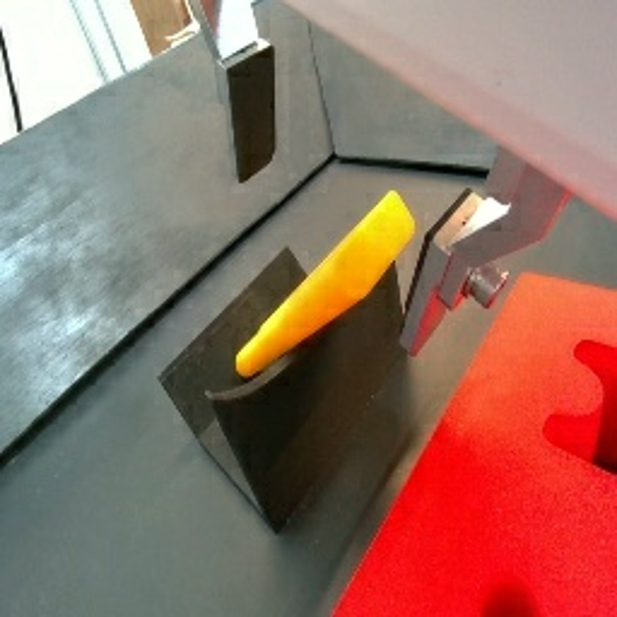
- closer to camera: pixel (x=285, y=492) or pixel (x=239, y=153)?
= pixel (x=239, y=153)
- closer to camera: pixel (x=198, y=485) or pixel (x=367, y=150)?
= pixel (x=198, y=485)
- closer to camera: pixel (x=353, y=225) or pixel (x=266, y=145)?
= pixel (x=266, y=145)
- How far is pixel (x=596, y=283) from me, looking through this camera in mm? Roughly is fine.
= 223
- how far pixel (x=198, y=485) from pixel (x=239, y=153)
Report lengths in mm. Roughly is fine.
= 151
